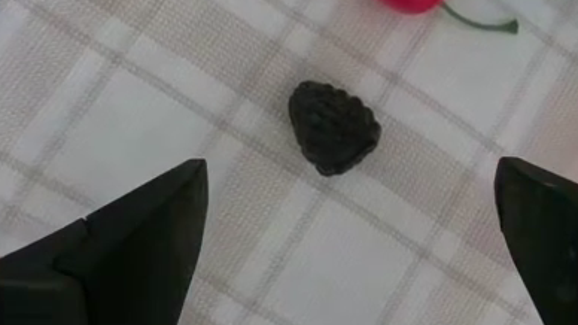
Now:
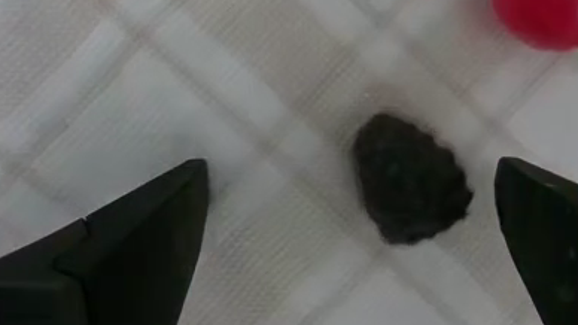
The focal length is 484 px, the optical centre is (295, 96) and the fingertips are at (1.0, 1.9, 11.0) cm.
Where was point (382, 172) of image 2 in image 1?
[308, 123]
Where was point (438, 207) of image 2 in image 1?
[352, 139]
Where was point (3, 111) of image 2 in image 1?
[18, 131]
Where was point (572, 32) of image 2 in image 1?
out of view
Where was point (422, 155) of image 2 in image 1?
[337, 104]
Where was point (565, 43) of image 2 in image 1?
[422, 8]
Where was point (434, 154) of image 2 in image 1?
[346, 101]
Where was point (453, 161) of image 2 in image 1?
[361, 104]
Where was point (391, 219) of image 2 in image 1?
[322, 157]
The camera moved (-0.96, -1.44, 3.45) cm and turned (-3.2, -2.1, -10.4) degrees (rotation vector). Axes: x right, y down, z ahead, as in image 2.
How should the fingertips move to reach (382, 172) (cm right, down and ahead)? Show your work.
In image 1: (308, 123)
Lens distortion: small
Corrected for the turn = (308, 123) rotated by (3.2, 2.1, 10.4) degrees = (323, 100)
Disparity in y = 100 - 172 = -72 px
Pixels from centre = 100 - 96 = 4 px
Depth = (focal length * move down - pixels from centre * move ahead) / disparity = (484 * (-1.44) - 4 * 3.45) / (-72) = (-696.96 - 13.8) / (-72) = -710.76 / (-72) = 9.9 cm
Right of the camera = (x - centre x) * depth / focal length = (382 - 295) * 9.9 / 484 = 1.8 cm
Down from the camera = (y - centre y) * depth / focal length = (172 - 96) * 9.9 / 484 = 1.6 cm
Offset = (right, down, depth) - fingertips = (1.8, 1.6, 9.9) - (1.0, 1.9, 11.0) = (0.8, -0.3, -1.1) cm
Would the fingertips close on that exact spot? yes
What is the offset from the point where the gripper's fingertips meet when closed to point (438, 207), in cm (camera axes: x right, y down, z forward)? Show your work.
In image 1: (352, 139)
Lens distortion: small
Corrected for the turn = (352, 139) rotated by (3.2, 2.1, 10.4) degrees = (363, 123)
Disparity in y = 123 - 207 = -84 px
Pixels from centre = 123 - 96 = 27 px
Depth = (focal length * move down - pixels from centre * move ahead) / disparity = (484 * (-1.44) - 27 * 3.45) / (-84) = (-696.96 - 93.15) / (-84) = -790.11 / (-84) = 9.4 cm
Right of the camera = (x - centre x) * depth / focal length = (438 - 295) * 9.4 / 484 = 2.8 cm
Down from the camera = (y - centre y) * depth / focal length = (207 - 96) * 9.4 / 484 = 2.2 cm
Offset = (right, down, depth) - fingertips = (2.8, 2.2, 9.4) - (1.0, 1.9, 11.0) = (1.8, 0.3, -1.6) cm
Would the fingertips close on that exact spot? yes
